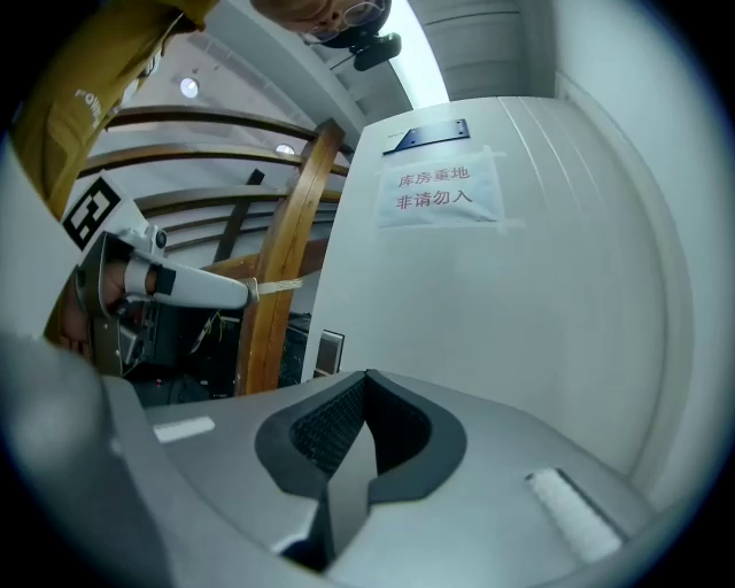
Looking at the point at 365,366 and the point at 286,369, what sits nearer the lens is the point at 365,366.
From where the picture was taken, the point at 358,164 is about 62.3 cm away.
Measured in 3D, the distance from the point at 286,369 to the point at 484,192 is 139.9 cm.
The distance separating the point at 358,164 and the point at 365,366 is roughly 73.5 cm.
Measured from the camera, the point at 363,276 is 44.3 cm away.
